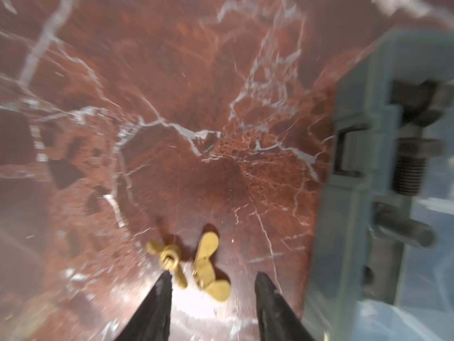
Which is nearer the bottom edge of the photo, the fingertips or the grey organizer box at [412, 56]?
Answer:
the fingertips
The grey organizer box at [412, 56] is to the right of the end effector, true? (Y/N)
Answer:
Y
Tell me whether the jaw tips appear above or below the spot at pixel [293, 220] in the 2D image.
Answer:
below
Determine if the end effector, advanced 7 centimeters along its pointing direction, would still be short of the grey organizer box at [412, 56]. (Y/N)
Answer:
N
